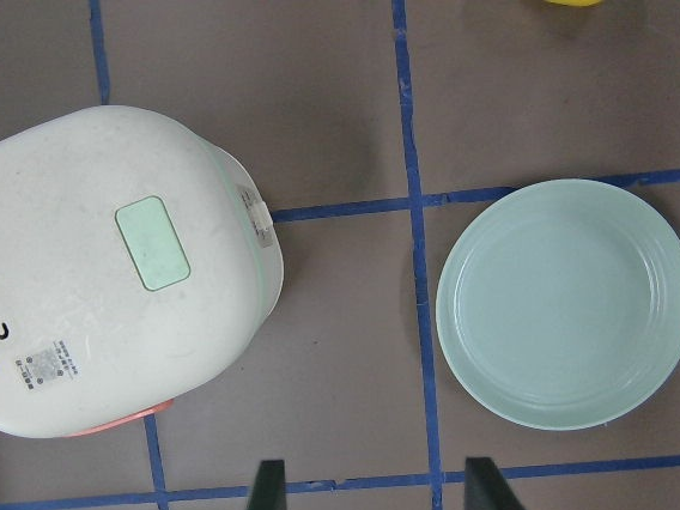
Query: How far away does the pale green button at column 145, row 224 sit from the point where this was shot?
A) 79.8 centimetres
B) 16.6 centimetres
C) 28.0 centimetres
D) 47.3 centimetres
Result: C)
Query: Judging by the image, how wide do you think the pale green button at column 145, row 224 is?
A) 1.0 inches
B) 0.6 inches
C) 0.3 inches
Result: A)
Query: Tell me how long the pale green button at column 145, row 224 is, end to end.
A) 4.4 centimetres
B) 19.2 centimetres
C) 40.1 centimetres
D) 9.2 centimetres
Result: A)
